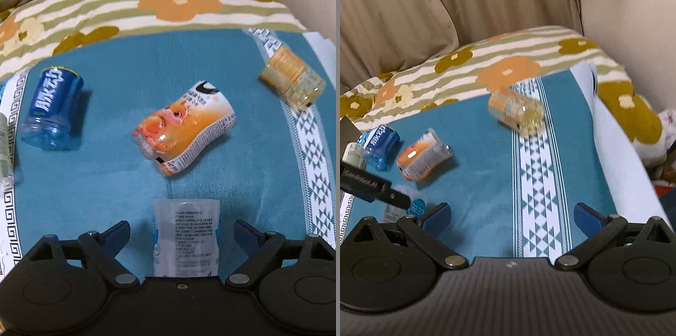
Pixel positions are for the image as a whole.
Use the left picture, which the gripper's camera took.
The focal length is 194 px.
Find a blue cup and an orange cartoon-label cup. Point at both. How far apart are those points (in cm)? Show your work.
Blue cup: pixel (53, 109), depth ~ 15.5 cm
Orange cartoon-label cup: pixel (184, 129), depth ~ 15.4 cm
Difference across the image ~ 13.6 cm
Depth difference = 15.5 - 15.4 = 0.1 cm
Straight-line distance = sqrt(difference across the image**2 + depth difference**2) = sqrt(13.6**2 + 0.1**2) = 13.6 cm
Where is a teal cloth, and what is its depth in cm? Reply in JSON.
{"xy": [124, 186], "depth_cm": 20.3}
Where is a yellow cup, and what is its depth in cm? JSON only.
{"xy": [293, 77], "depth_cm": 18.4}
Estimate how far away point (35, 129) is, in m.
0.15
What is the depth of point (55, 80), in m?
0.15
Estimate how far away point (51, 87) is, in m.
0.15
